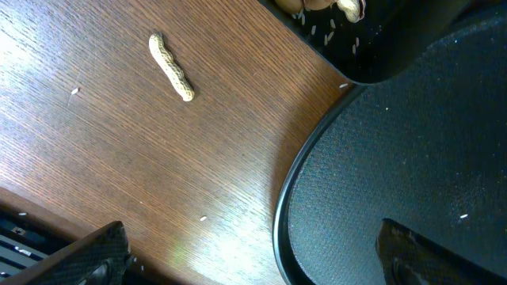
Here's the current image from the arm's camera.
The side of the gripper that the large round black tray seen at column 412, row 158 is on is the right.
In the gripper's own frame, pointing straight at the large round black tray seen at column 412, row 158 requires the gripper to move down.
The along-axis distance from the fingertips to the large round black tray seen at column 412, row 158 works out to 0.116 meters.
